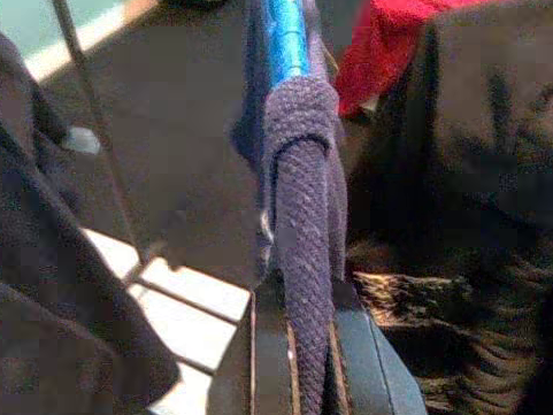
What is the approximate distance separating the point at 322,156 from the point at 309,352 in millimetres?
33

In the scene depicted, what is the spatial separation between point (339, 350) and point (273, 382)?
0.01 meters

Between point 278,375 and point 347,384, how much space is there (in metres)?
0.01

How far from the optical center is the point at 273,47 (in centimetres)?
10.6

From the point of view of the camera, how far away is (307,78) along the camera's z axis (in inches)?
3.34

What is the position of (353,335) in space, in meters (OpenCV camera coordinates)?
(0.013, 0.021, 0.076)

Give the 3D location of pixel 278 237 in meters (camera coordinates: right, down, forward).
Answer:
(0.000, 0.005, 0.080)

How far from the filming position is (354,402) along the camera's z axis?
0.07 m

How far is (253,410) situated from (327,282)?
24 millimetres

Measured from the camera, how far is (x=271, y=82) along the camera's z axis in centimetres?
10.7

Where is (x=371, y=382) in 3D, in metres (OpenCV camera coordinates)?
(0.014, 0.026, 0.070)

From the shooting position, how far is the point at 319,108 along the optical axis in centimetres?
8.2

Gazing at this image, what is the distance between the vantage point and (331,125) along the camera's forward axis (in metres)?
0.08

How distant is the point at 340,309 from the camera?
0.08m

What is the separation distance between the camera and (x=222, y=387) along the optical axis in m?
0.07

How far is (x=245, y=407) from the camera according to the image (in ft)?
0.21
